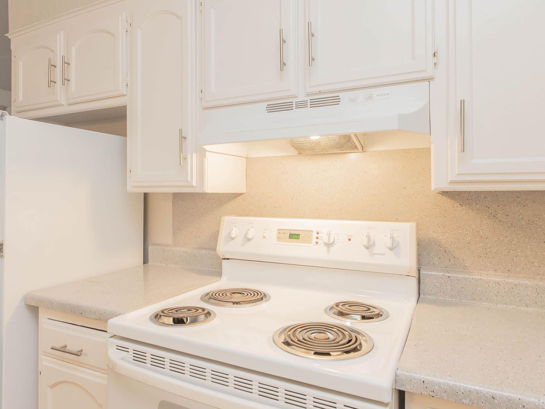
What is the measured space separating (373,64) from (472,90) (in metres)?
0.31

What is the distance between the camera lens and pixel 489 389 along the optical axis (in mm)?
771

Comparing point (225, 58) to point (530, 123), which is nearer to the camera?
point (530, 123)

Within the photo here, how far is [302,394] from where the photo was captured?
2.77ft

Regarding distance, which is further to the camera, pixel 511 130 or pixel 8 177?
pixel 8 177

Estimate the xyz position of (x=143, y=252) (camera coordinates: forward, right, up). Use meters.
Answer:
(2.06, -0.73, -0.27)

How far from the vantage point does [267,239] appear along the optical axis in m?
1.56

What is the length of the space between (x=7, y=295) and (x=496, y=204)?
1.87 meters

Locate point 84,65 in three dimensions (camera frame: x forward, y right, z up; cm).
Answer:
(177, -93, 69)

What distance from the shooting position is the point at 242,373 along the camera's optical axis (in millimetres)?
913

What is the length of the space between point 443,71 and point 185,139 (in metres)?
0.99

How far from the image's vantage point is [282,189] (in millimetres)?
1742

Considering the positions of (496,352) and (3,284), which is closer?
(496,352)

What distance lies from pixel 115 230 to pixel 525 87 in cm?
177

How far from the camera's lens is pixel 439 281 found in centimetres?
141

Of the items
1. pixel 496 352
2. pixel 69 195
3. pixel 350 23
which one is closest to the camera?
pixel 496 352

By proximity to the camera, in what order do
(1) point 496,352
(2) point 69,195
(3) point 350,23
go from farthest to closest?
(2) point 69,195 > (3) point 350,23 > (1) point 496,352

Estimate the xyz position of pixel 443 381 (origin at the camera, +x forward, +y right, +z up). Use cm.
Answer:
(80, 36, -38)

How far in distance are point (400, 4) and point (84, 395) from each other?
174 cm

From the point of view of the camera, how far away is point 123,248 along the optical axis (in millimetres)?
1900

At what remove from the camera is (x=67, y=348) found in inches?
53.5

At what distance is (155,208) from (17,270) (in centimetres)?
77

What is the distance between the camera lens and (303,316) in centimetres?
122
